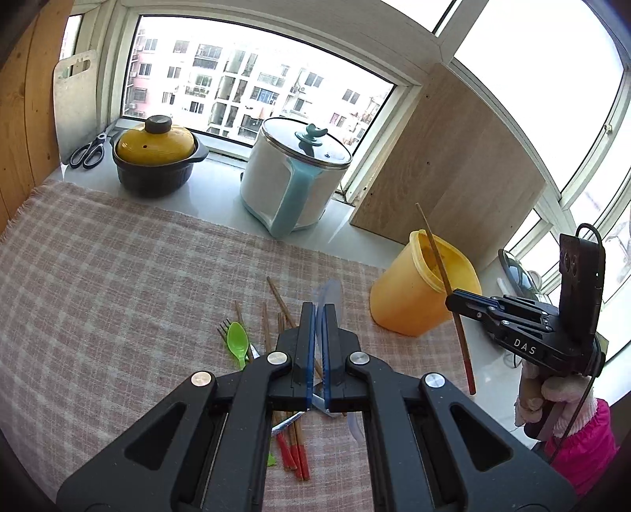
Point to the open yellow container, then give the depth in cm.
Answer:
(414, 299), 31.1 cm

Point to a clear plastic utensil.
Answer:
(330, 292)

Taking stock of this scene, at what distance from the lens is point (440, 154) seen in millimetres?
444

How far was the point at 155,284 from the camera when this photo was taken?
0.258m

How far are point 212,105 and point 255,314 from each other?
47.0 centimetres

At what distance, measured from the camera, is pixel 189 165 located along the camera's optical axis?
0.353 metres

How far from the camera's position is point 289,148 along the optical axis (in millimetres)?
320

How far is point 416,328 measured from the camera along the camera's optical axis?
0.359 metres

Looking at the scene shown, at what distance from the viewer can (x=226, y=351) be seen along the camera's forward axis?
0.251 m

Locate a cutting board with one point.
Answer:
(75,106)

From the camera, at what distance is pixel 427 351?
0.379m

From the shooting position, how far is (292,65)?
403mm

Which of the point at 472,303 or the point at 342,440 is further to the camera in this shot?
the point at 342,440

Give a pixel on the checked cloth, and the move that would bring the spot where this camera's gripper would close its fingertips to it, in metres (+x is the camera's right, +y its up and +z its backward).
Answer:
(118, 275), offset (-0.256, 0.000, -0.106)

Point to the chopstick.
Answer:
(436,255)

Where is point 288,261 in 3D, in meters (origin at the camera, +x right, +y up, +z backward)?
(-0.046, -0.020, -0.385)

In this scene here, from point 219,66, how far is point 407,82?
1.324 feet

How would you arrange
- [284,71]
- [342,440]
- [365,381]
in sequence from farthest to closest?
1. [284,71]
2. [342,440]
3. [365,381]

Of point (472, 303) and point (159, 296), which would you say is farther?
point (159, 296)

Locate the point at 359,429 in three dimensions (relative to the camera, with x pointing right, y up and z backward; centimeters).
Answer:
(5.4, -23.0, -24.1)

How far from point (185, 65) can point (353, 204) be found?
1.779 ft

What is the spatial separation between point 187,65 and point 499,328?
674 mm
